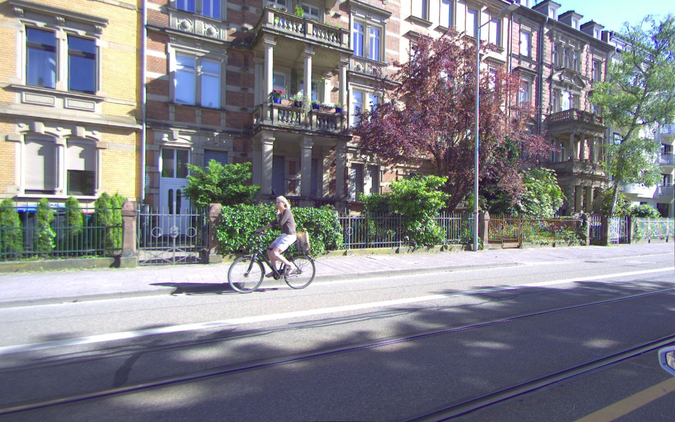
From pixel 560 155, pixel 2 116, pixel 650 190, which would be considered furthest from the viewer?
pixel 650 190

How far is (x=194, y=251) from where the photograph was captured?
11090mm

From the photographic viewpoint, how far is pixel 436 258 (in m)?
11.1

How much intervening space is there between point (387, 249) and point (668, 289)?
714cm

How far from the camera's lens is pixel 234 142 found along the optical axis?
15.5 m

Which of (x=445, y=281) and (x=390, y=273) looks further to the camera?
(x=390, y=273)

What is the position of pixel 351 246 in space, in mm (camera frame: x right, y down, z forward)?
(397, 1089, 11961)

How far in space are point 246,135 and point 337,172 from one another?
4.34 meters

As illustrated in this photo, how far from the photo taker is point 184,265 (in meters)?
8.93

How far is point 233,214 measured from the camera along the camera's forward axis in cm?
952

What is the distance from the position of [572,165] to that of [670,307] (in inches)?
868

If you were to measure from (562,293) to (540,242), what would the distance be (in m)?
10.6

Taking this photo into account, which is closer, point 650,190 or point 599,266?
point 599,266

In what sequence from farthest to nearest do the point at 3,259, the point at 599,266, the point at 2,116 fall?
the point at 2,116, the point at 599,266, the point at 3,259

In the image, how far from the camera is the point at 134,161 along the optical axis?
13696 mm

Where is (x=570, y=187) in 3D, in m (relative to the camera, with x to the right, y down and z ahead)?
(16.25, -1.75, 24.39)

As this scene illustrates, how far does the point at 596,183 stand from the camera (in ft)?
85.7

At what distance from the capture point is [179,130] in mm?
14367

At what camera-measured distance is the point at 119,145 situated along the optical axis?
43.7 ft

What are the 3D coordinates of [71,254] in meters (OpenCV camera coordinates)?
(-6.47, 0.95, 8.34)

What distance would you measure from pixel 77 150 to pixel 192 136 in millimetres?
4043

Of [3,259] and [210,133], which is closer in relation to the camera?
[3,259]

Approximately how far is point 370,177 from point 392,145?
6787mm
